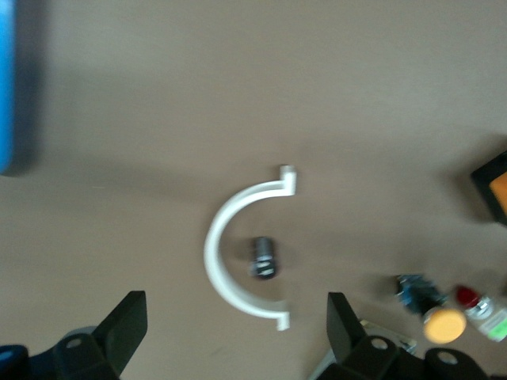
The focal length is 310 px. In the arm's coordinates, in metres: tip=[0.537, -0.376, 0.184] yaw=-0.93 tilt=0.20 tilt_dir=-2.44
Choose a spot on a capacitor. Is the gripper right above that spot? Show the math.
Capacitor: at (263, 258)
Spot straight below the gripper: (243, 210)
Gap right in the image ~ 0.018 m
Gap up in the image ~ -0.046 m
Image right, in the arm's axes = (cos(yaw), sin(yaw)) = (cos(-0.93), sin(-0.93)) = (0.598, -0.802)
Image up, in the arm's axes = (-sin(yaw), cos(yaw)) = (0.802, 0.598)
Move = gap right * image right + gap up * image up = 0.018 * (0.598, -0.802) + (-0.046) * (0.802, 0.598) = (-0.026, -0.042) m
Goal = tip + move = (0.537, -0.376) + (-0.026, -0.042) = (0.511, -0.418) m
Length of the move = sqrt((-0.026)**2 + (-0.042)**2) = 0.049 m
Lined up (within 0.02 m)? 0.049 >= 0.02, so no
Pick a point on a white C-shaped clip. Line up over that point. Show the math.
White C-shaped clip: at (212, 252)
Spot straight below the gripper: (243, 210)
Gap right in the image ~ -0.036 m
Gap up in the image ~ -0.048 m
Image right, in the arm's axes = (cos(yaw), sin(yaw)) = (cos(-0.93), sin(-0.93)) = (0.598, -0.802)
Image up, in the arm's axes = (-sin(yaw), cos(yaw)) = (0.802, 0.598)
Move = gap right * image right + gap up * image up = -0.036 * (0.598, -0.802) + (-0.048) * (0.802, 0.598) = (-0.060, 0.000) m
Goal = tip + move = (0.537, -0.376) + (-0.060, 0.000) = (0.477, -0.376) m
Length of the move = sqrt((-0.060)**2 + 0.000**2) = 0.060 m
Lined up before moving (within 0.02 m)? 0.060 >= 0.02, so no
